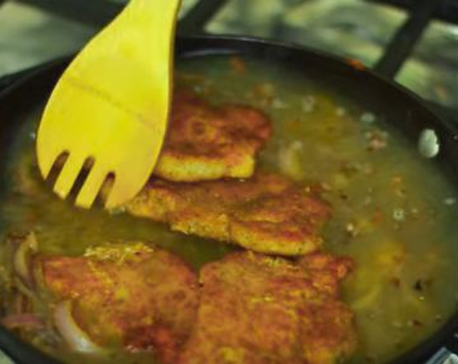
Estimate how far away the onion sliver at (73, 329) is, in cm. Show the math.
Edge pixels: (56, 304), (91, 354)
Physical size ≈ 3.1 cm
Size in pixels = √((91 - 56)² + (354 - 304)²) = 61 px
Focal length ≈ 1410 px
Distance = focal length × physical size / size in pixels = 1410 × 3.1 / 61 = 71.7 cm
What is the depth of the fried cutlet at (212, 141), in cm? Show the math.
Edge pixels: (171, 107), (270, 133)
Physical size ≈ 6.0 cm
Size in pixels = √((270 - 171)² + (133 - 107)²) = 102 px
Distance = focal length × physical size / size in pixels = 1410 × 6.0 / 102 = 82.9 cm
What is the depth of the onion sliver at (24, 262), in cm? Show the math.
Edge pixels: (32, 231), (27, 285)
Physical size ≈ 2.9 cm
Size in pixels = √((32 - 27)² + (285 - 231)²) = 54 px
Distance = focal length × physical size / size in pixels = 1410 × 2.9 / 54 = 75.7 cm
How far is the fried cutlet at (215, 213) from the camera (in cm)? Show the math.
Edge pixels: (135, 197), (321, 243)
Physical size ≈ 10.8 cm
Size in pixels = √((321 - 135)² + (243 - 197)²) = 192 px
Distance = focal length × physical size / size in pixels = 1410 × 10.8 / 192 = 79.3 cm
